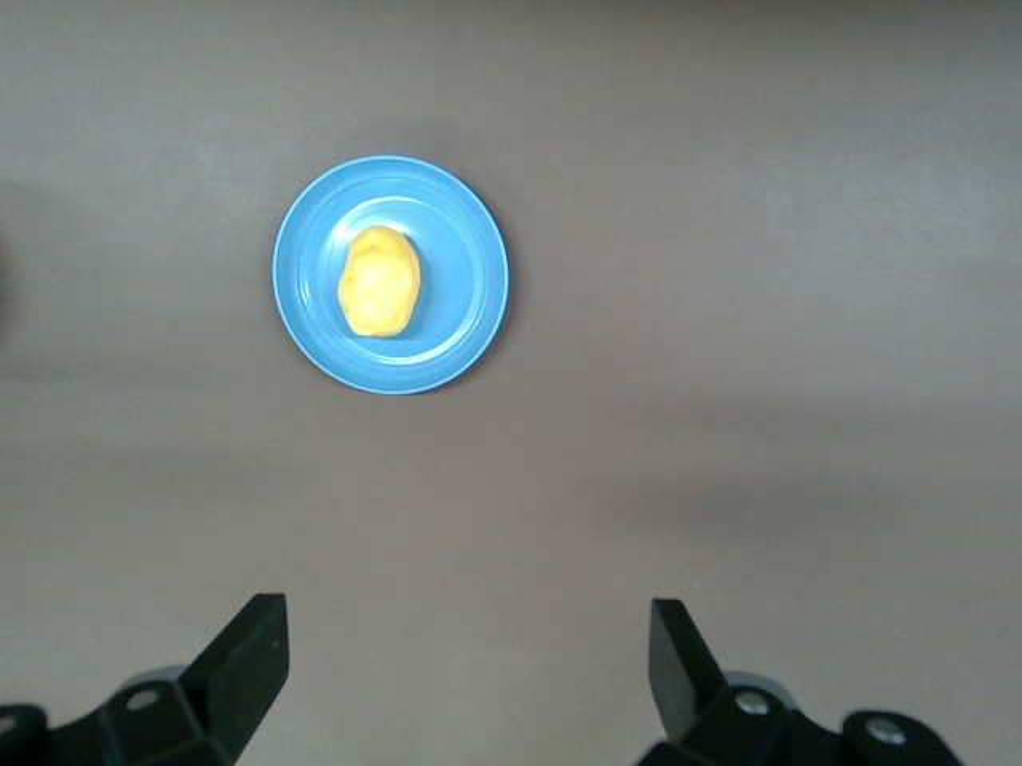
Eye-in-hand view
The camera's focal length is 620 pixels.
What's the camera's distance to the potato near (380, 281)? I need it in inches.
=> 19.4
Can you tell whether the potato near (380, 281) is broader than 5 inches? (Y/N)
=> N
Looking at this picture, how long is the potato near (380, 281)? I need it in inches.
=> 3.5
